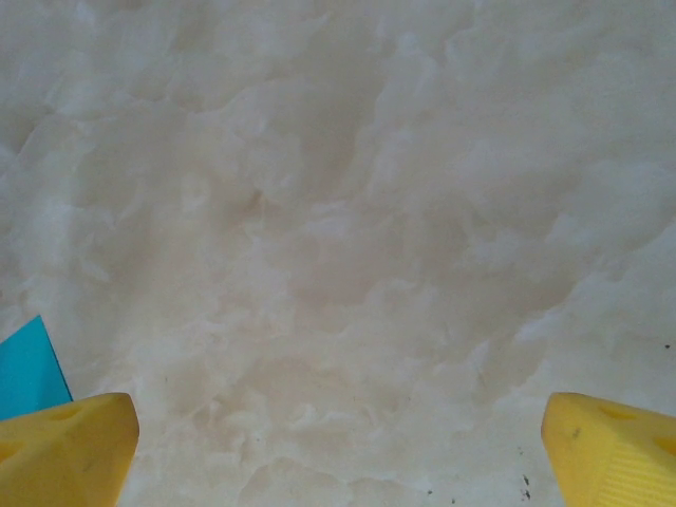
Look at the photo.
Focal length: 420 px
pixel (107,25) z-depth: 20.3 centimetres
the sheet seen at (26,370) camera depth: 20.3 centimetres
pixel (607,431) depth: 7.3 centimetres
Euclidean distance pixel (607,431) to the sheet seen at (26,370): 24.2 centimetres
